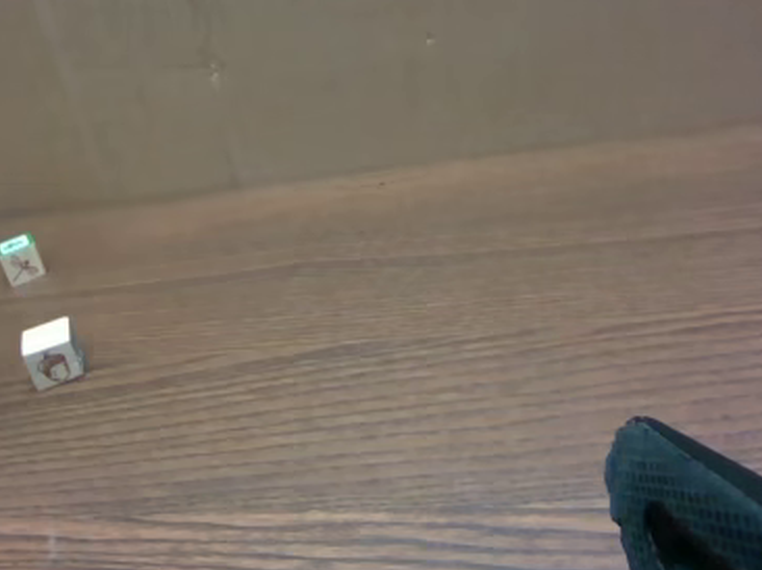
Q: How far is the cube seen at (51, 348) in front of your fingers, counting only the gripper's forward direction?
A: Approximately 269 mm.
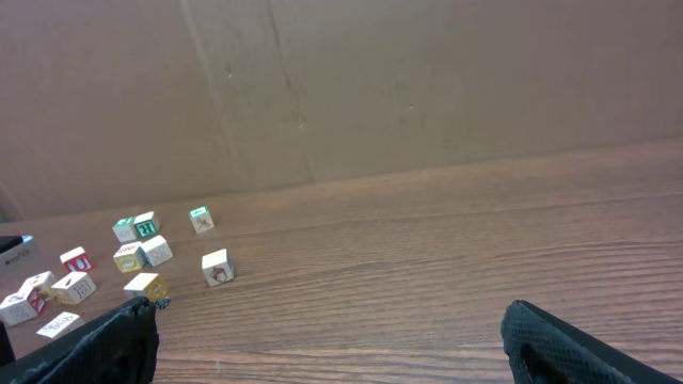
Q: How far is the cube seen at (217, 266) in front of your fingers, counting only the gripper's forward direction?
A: Approximately 269 mm.
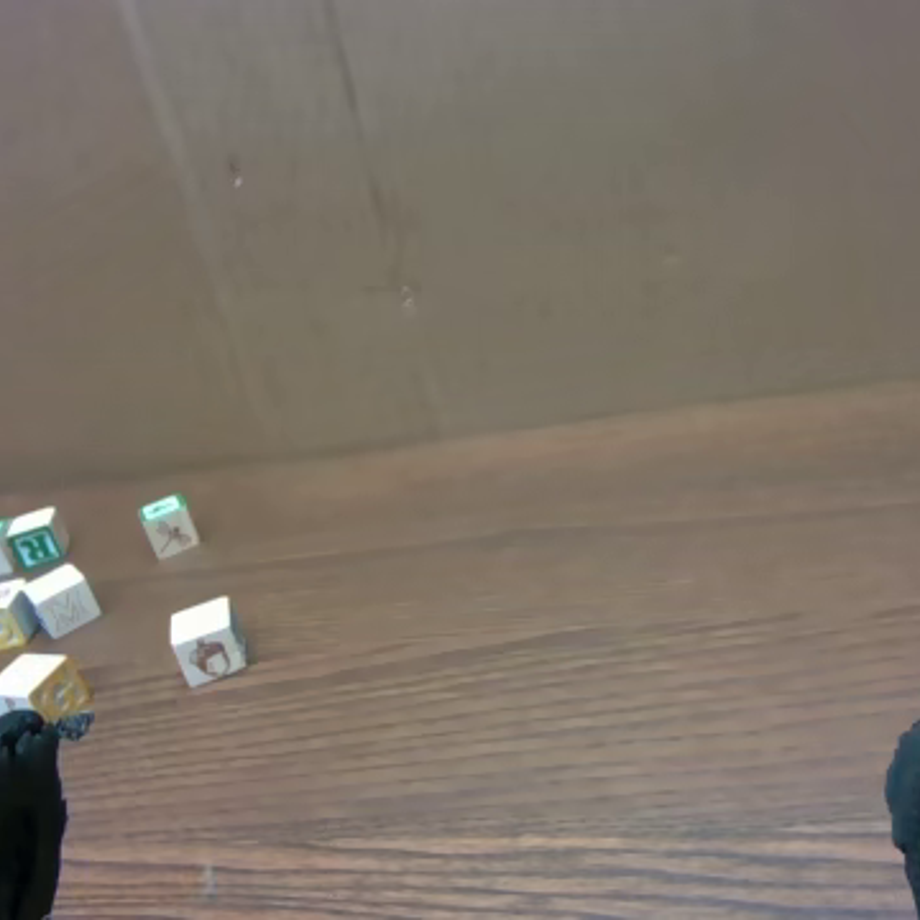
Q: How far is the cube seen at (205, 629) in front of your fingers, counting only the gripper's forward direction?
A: Approximately 272 mm.
